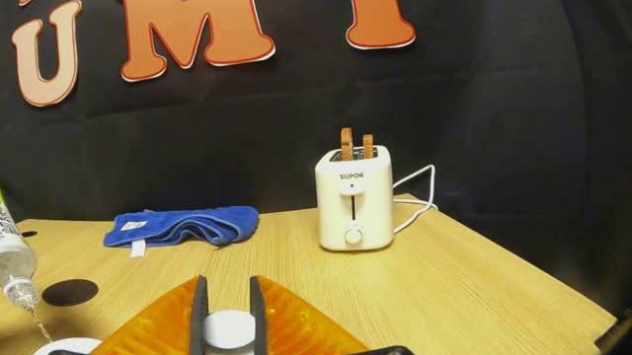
What distance is the spot at 269,17 from the camera at? Give it in mm. -> approx. 571 mm
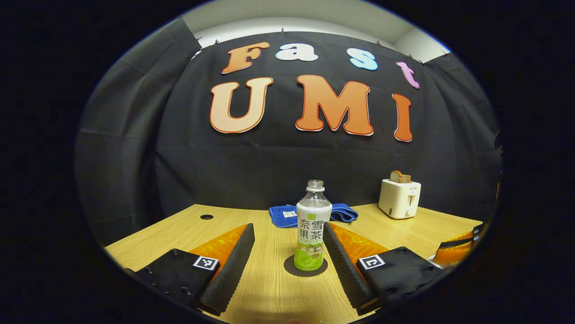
What distance is the spot at 345,73 from the camera at? Give it in mm. -> approx. 573 mm
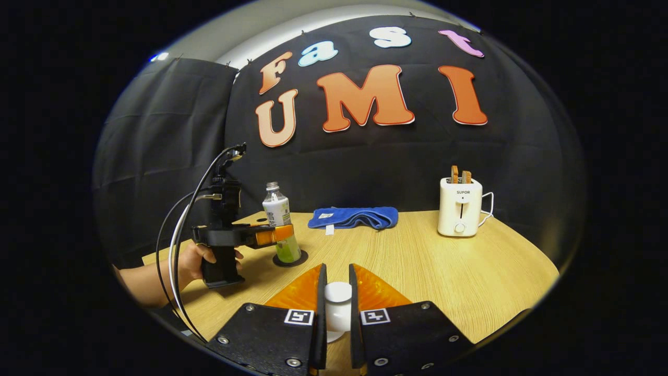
What distance is the bottle seen at 278,221 from the camera at? Give it in mm. -> approx. 347 mm
